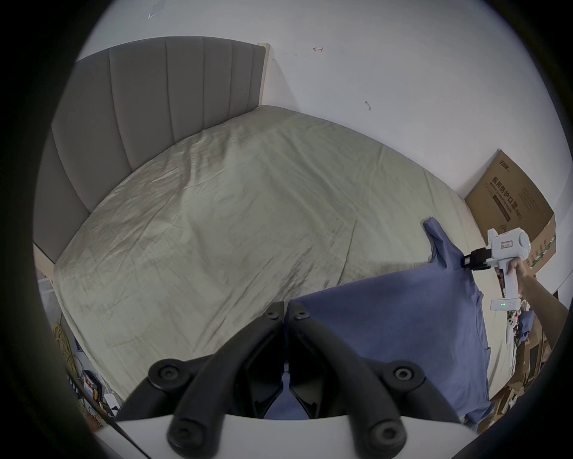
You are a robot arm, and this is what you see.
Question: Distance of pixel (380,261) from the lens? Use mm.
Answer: The depth is 275 mm.

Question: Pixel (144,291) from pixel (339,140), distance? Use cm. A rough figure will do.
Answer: Roughly 74 cm in a straight line.

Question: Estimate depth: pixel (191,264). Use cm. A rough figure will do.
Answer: Looks like 21 cm.

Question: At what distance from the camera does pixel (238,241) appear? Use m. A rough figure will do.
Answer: Looks like 0.25 m.

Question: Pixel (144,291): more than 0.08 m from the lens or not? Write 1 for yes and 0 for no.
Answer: 1

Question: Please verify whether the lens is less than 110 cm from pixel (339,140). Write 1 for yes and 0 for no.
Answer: 1

